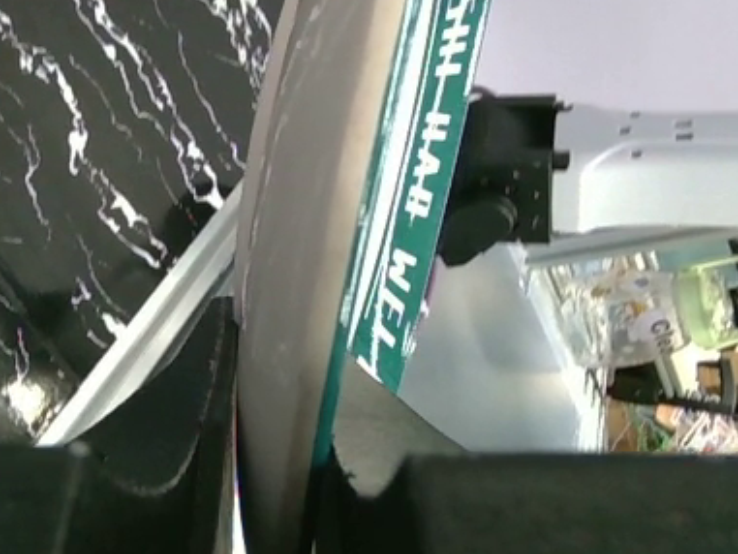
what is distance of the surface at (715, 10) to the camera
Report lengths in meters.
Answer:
0.665 m.
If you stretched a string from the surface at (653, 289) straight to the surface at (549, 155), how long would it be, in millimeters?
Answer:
568 mm.
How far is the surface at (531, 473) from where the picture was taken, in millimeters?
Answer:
36 mm.
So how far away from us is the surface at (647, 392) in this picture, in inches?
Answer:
63.9 in.
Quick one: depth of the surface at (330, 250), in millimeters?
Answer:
82 mm.
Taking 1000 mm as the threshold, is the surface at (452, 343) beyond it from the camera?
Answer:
No.
